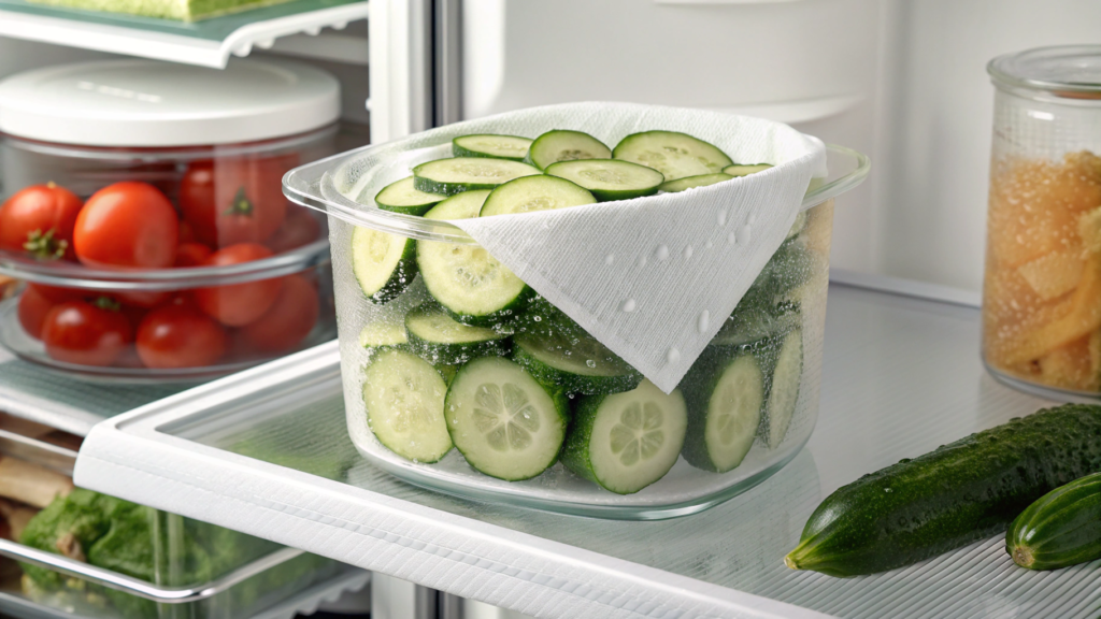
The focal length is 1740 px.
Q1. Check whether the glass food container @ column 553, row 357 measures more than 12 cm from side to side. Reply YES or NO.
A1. YES

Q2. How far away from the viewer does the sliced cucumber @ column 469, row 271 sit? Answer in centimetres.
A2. Around 61.3 cm.

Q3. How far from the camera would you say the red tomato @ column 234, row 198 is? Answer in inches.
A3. Maybe 35.6 in.

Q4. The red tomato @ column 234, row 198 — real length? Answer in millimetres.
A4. It's 64 mm long.

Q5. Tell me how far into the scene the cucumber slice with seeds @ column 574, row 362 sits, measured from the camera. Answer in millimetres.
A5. It's 610 mm away.

